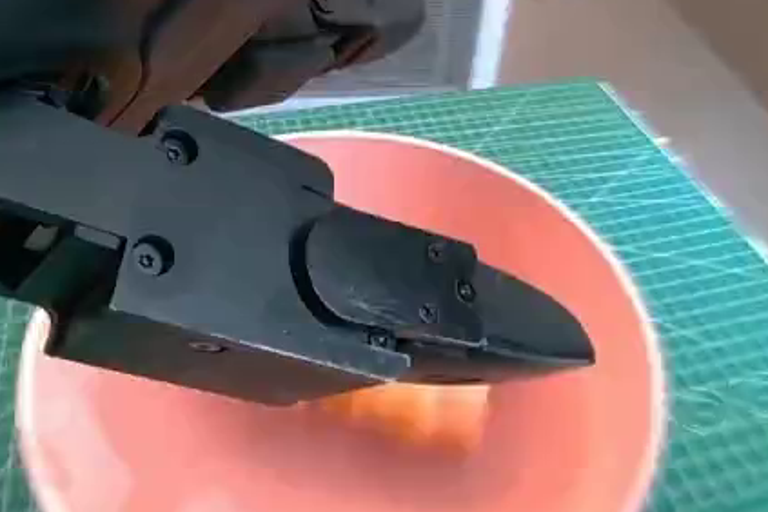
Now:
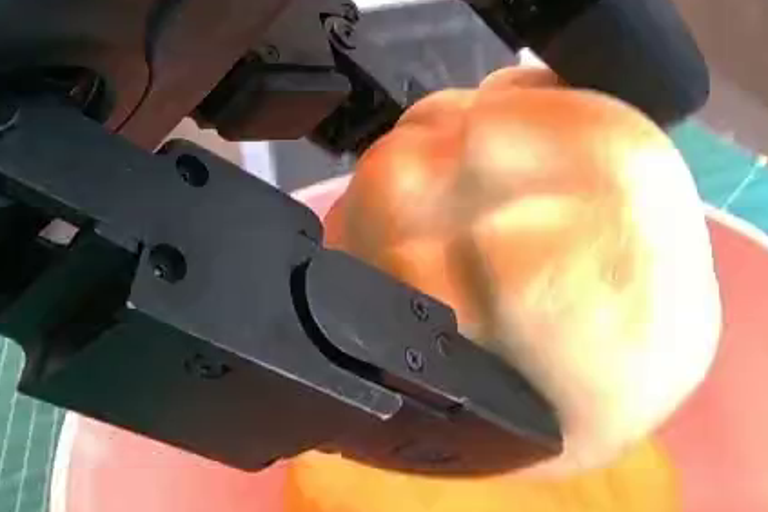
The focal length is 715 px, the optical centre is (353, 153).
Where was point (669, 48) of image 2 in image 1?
moved
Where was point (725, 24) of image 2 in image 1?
out of view
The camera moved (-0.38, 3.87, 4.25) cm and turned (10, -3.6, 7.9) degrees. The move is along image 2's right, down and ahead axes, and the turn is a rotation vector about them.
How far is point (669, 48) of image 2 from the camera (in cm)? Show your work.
Same point in image 1: it moved, so can't triangulate
Depth by eye ≈ 12.8 cm
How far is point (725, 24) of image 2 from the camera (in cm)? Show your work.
Same point in image 1: out of view, so can't triangulate
Depth by eye ≈ 252.8 cm
